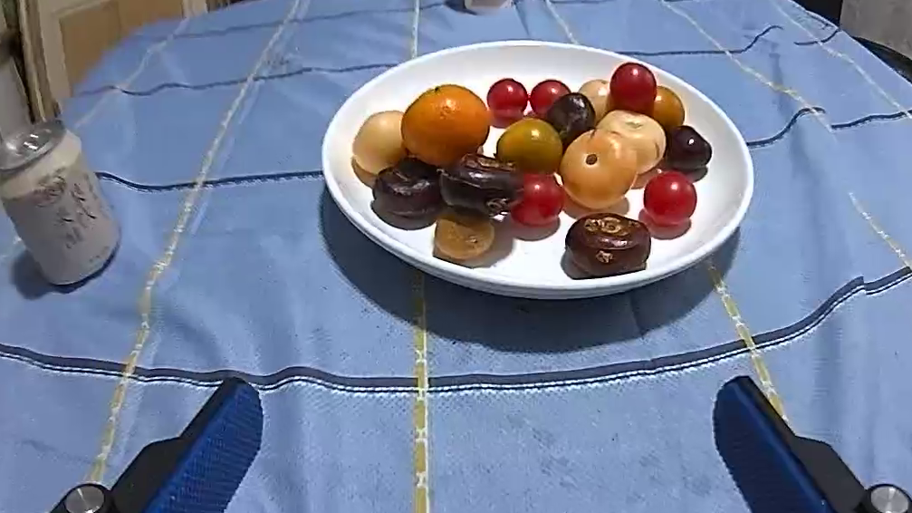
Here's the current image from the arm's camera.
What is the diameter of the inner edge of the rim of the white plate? ~9.7 in
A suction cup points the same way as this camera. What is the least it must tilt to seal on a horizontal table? ~46 deg
